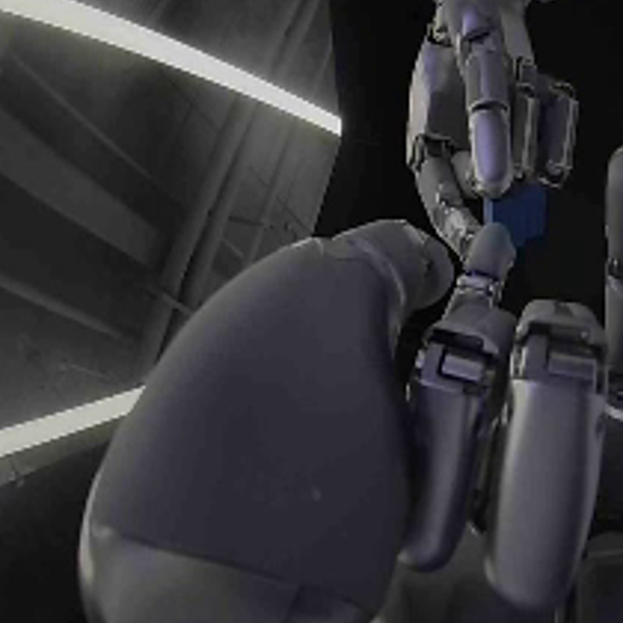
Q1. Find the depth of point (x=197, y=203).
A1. 2866 mm

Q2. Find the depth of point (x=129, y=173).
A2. 2458 mm

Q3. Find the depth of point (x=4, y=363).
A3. 2076 mm

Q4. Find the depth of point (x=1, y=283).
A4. 1917 mm

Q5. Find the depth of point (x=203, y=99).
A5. 2773 mm

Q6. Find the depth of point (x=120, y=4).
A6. 1837 mm

